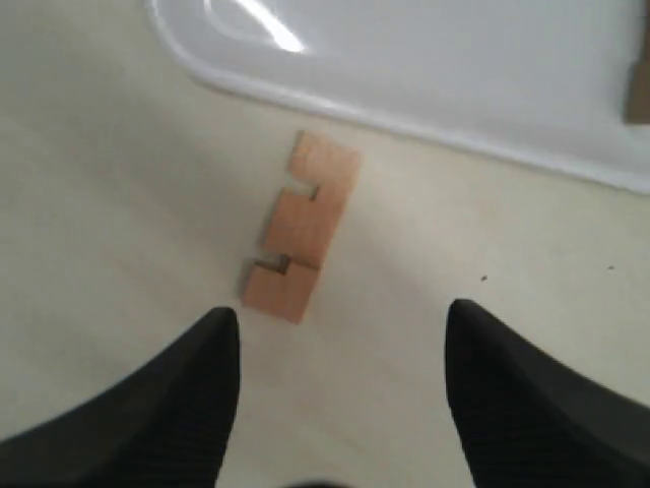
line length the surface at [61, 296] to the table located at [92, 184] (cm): 4.5
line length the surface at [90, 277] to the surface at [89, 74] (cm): 7.6
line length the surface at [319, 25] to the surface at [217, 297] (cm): 11.3
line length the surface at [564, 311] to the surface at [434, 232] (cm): 7.0
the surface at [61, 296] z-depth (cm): 19.5
